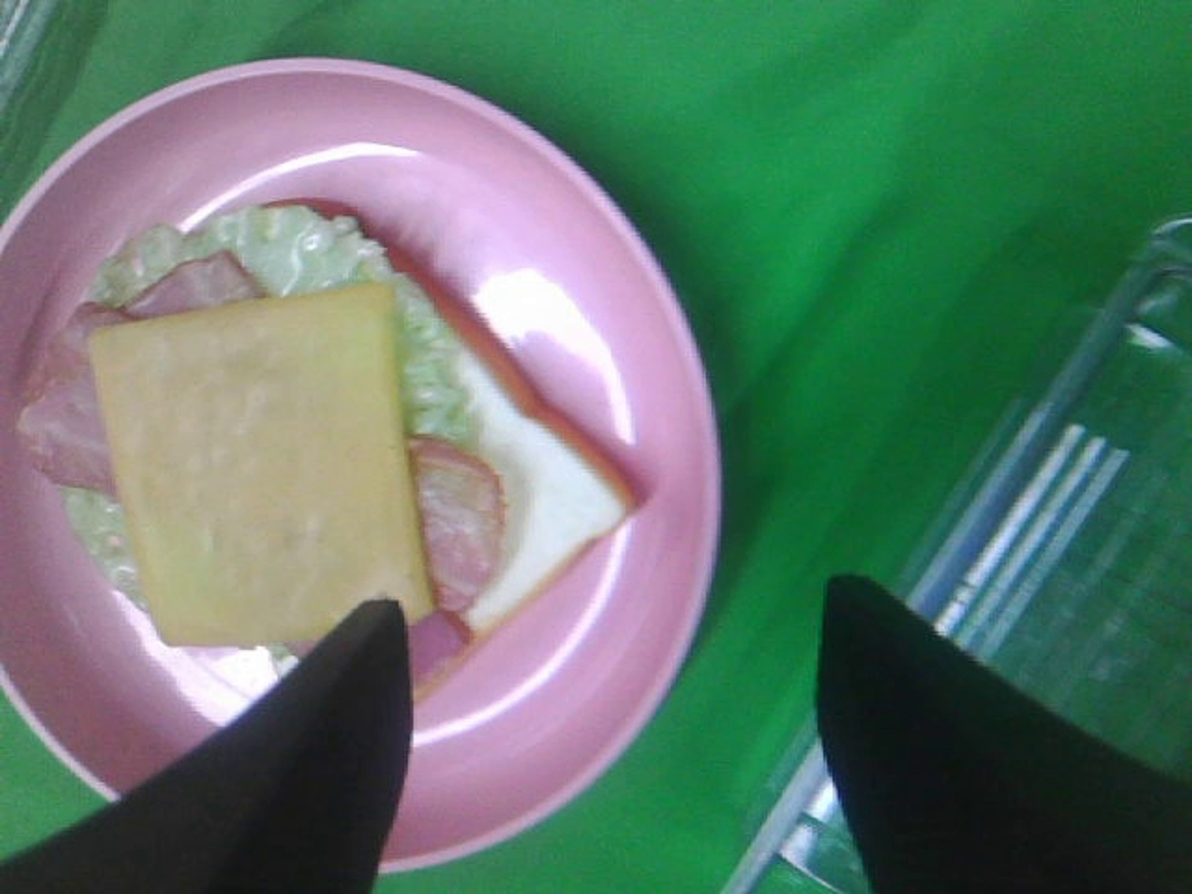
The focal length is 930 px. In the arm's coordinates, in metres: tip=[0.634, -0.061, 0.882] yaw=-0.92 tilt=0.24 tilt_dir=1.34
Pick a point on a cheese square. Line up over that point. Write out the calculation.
Cheese square: at (254, 410)
Spot straight below the gripper: (658, 445)
Gap right in the image ≈ -0.105 m
Gap up in the image ≈ 0.009 m
Image right, in the arm's axes = (cos(yaw), sin(yaw)) = (cos(-0.92), sin(-0.92)) = (0.606, -0.796)
Image up, in the arm's axes = (-sin(yaw), cos(yaw)) = (0.796, 0.606)
Move = gap right · image right + gap up · image up = -0.105 · (0.606, -0.796) + 0.009 · (0.796, 0.606) = (-0.056, 0.089) m
Target = tip + move = (0.634, -0.061) + (-0.056, 0.089) = (0.578, 0.028) m
Length of the move = √((-0.056)² + 0.089²) = 0.105 m
Lined up before the move (within 0.02 m)? 0.105 ≥ 0.02, so no
